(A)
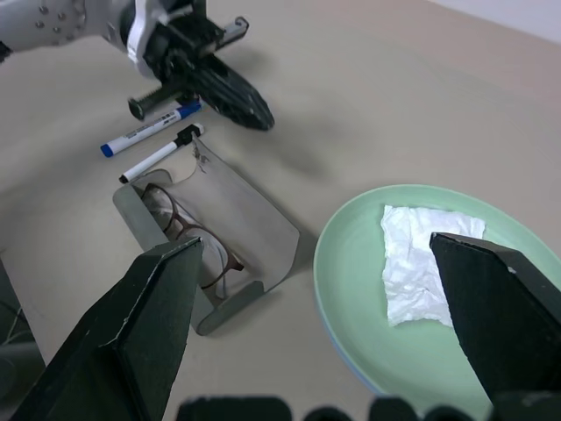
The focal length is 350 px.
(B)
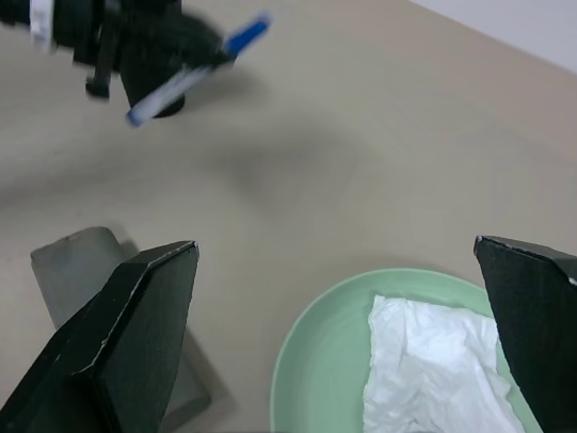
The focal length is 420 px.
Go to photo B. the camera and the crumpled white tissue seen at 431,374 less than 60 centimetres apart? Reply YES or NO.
YES.

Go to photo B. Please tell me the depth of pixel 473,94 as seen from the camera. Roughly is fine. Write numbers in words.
Fifty centimetres.

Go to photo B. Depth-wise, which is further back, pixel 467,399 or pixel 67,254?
Pixel 67,254.

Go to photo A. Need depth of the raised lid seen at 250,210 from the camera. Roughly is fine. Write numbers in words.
Thirty-one centimetres.

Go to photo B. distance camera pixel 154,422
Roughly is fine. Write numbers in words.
Seven centimetres.

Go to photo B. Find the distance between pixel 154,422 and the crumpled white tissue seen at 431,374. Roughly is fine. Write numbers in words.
Twenty-two centimetres.

